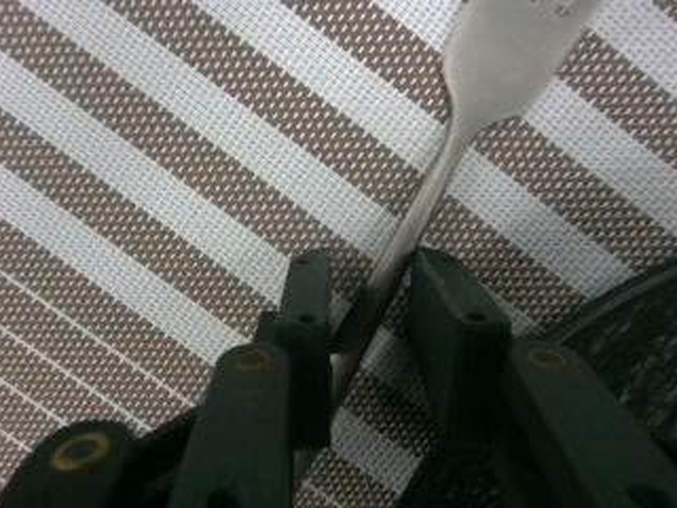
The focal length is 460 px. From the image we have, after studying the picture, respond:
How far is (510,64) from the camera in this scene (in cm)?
10.2

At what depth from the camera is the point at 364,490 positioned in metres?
0.120

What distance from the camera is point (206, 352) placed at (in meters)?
0.116

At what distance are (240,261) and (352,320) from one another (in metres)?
0.033

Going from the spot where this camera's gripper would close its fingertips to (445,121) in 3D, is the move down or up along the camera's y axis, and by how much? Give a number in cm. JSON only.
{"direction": "up", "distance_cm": 3.8}

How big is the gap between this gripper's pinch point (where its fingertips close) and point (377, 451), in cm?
4.4

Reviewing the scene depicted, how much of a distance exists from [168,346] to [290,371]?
63 mm

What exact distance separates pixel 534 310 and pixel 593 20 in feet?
0.217

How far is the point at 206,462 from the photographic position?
0.048 meters

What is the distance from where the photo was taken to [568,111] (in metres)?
0.103

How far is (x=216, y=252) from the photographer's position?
0.112 metres

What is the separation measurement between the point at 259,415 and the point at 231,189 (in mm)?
66

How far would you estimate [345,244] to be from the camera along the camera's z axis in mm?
111

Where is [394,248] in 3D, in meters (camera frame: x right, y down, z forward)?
(0.013, -0.001, 0.108)

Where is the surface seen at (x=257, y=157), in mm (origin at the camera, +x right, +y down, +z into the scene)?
(-19, -23, 108)

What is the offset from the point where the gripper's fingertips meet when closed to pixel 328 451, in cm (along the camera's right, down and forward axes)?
(-1.1, 4.4, 0.6)

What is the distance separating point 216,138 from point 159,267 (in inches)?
1.37

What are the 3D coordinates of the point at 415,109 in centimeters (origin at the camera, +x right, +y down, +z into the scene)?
(1.8, -3.3, 10.5)

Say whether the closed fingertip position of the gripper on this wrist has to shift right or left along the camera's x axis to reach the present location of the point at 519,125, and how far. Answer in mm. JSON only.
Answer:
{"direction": "right", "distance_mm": 33}

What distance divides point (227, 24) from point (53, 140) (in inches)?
1.98

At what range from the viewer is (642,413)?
0.317 ft

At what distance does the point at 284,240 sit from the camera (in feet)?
0.364
